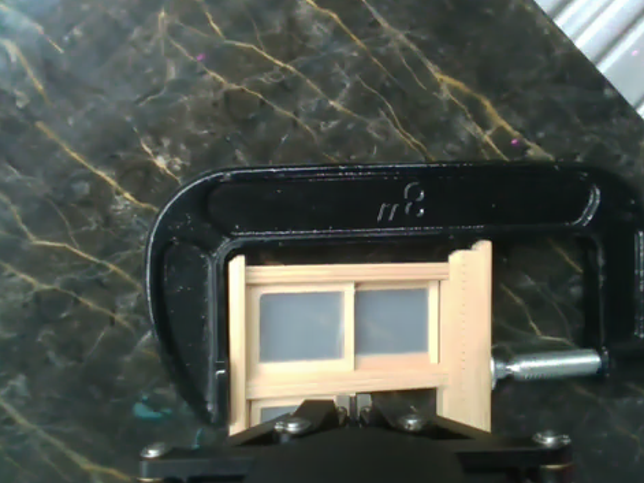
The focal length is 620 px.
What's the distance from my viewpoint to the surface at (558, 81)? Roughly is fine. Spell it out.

Thirty-seven centimetres.

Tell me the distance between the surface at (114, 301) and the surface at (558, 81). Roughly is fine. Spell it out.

Twenty-nine centimetres.

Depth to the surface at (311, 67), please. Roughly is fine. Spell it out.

Thirty-five centimetres.

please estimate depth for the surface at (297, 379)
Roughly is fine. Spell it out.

Thirty-five centimetres.

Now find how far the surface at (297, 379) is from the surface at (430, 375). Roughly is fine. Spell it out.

Eight centimetres.

